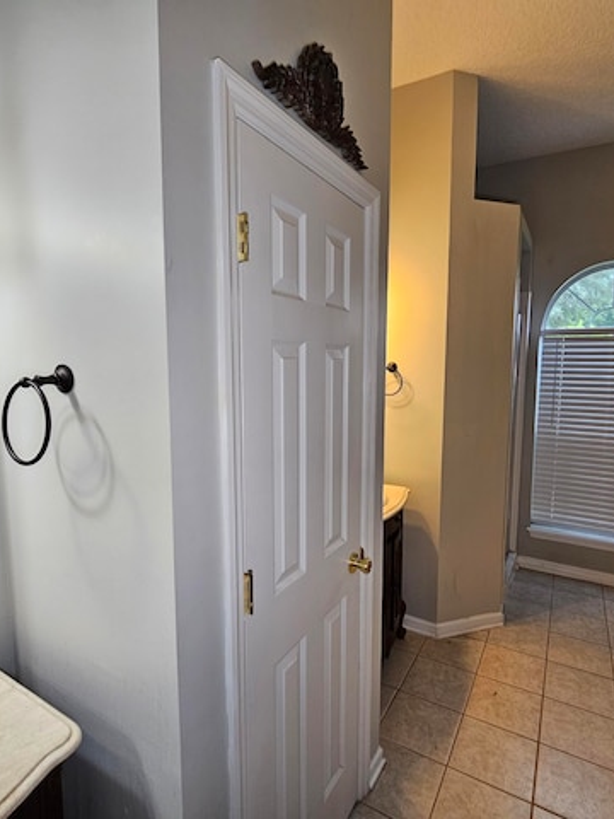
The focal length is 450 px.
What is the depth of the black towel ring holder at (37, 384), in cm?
91.4
